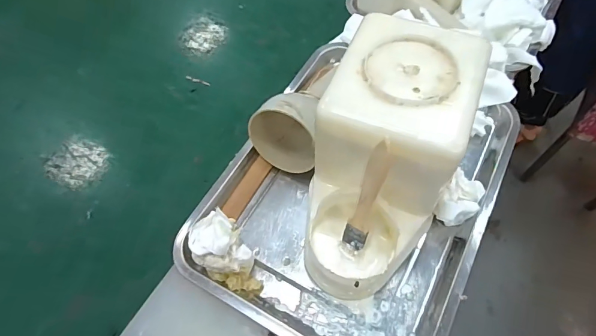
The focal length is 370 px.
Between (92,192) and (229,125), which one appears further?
(229,125)

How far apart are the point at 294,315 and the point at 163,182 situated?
0.865 feet

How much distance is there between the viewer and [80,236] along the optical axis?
499 mm

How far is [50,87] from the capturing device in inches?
23.93

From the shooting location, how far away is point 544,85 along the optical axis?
1.11 meters

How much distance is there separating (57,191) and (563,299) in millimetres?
1355

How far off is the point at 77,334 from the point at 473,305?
39.99 inches

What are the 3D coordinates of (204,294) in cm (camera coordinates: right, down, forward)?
(-9.7, 13.1, 38.6)

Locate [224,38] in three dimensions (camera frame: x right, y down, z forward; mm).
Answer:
(-129, -228, 658)

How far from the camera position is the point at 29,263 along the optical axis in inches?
19.21

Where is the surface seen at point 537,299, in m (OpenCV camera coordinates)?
(0.687, 0.378, 1.074)

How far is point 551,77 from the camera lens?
3.505 feet

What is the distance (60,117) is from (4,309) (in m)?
0.28

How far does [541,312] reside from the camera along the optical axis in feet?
3.49

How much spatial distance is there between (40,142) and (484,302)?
1.13 meters

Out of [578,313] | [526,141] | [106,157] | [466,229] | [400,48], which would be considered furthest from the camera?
[526,141]

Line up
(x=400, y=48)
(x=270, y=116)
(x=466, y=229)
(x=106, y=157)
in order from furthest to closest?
(x=106, y=157) > (x=270, y=116) > (x=466, y=229) > (x=400, y=48)

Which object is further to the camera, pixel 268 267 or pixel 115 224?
pixel 115 224

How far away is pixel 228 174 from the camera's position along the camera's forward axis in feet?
1.51

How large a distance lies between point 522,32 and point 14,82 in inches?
30.30

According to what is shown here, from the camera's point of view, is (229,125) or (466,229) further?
(229,125)

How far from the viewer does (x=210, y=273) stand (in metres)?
0.39

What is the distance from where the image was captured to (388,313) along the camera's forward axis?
38.5 cm
